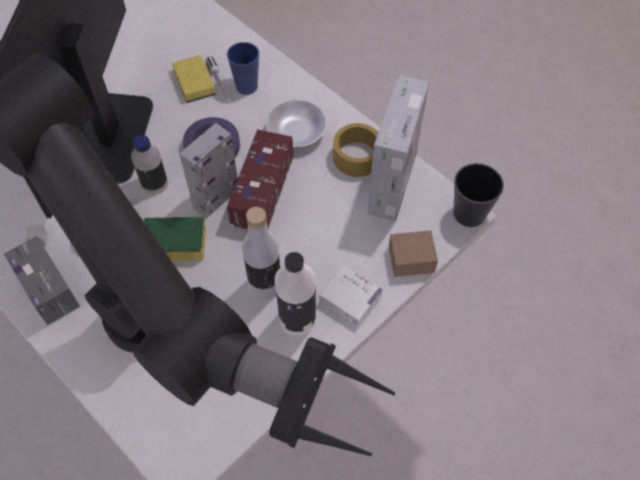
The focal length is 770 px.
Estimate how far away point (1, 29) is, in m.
1.709
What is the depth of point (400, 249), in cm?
136.3
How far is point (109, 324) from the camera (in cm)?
127.4
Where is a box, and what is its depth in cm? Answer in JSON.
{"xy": [210, 169], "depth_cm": 135.6}
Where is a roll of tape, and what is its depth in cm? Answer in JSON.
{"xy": [353, 136], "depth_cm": 152.8}
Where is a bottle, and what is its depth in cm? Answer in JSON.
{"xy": [149, 166], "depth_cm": 140.2}
